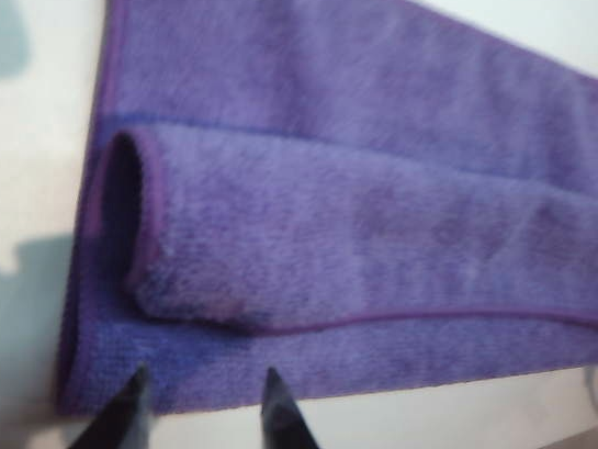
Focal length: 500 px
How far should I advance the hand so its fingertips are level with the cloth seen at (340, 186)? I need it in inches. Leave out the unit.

2.7

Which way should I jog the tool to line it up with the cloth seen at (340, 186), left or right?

right

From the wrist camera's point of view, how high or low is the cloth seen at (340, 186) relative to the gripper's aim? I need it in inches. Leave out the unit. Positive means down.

-0.2

